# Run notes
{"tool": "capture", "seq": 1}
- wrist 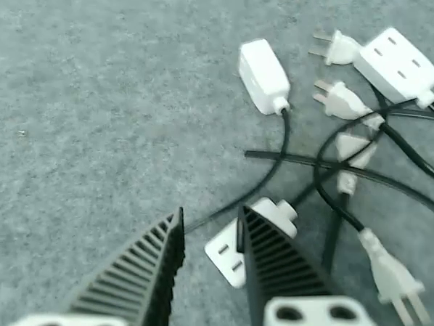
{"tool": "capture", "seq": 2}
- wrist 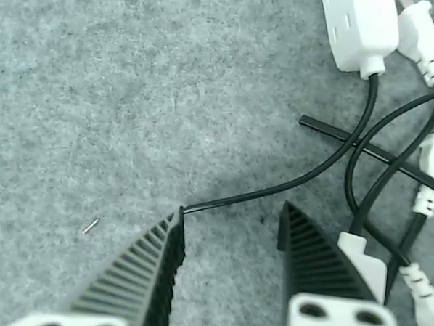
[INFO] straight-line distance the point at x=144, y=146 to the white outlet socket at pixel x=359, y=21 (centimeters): 10.7
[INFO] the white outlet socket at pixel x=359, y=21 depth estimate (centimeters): 13.7
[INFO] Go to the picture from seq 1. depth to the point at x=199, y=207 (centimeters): 19.4
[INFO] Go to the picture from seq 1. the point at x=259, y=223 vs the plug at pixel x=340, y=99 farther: plug at pixel x=340, y=99
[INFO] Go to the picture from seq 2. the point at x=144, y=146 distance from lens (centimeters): 15.3
